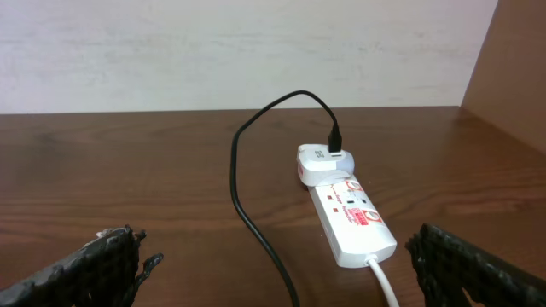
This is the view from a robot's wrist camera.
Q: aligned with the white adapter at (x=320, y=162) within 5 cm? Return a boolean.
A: False
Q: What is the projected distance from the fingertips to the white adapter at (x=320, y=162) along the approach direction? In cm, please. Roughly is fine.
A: About 24 cm.
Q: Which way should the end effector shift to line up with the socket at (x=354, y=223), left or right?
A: Right.
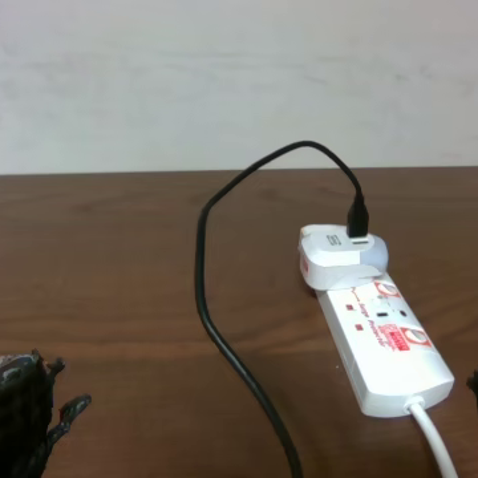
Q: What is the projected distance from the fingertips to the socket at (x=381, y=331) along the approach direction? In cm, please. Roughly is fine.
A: About 17 cm.
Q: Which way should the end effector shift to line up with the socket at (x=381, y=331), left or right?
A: Right.
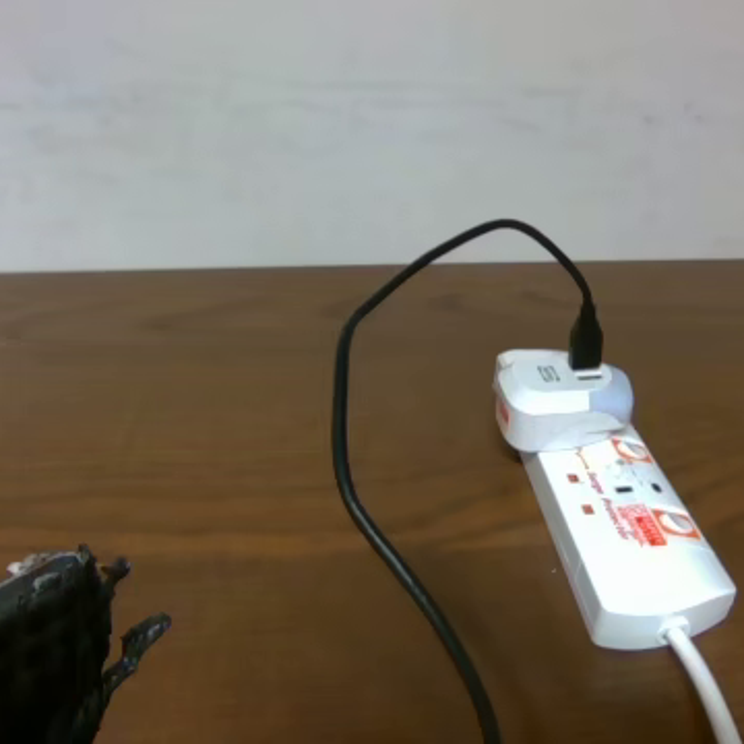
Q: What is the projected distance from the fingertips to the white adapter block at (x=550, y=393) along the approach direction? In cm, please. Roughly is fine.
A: About 24 cm.
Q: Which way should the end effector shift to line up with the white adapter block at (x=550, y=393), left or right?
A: Right.
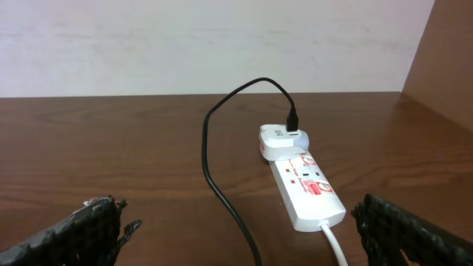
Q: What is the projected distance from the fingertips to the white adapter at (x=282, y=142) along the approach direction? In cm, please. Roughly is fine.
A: About 23 cm.
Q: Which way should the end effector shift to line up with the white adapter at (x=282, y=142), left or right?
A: Right.
